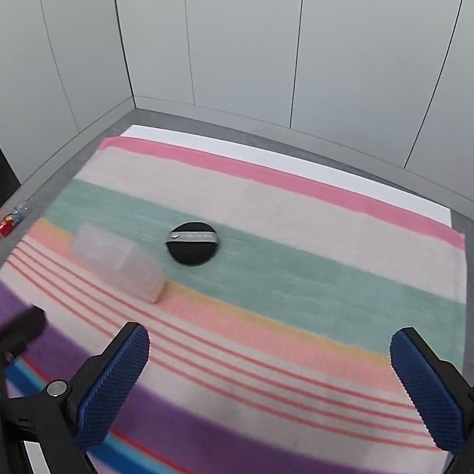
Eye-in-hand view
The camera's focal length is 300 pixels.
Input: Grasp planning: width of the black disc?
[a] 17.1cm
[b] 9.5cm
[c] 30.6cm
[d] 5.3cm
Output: [d] 5.3cm
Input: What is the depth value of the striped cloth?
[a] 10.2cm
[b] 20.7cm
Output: [b] 20.7cm
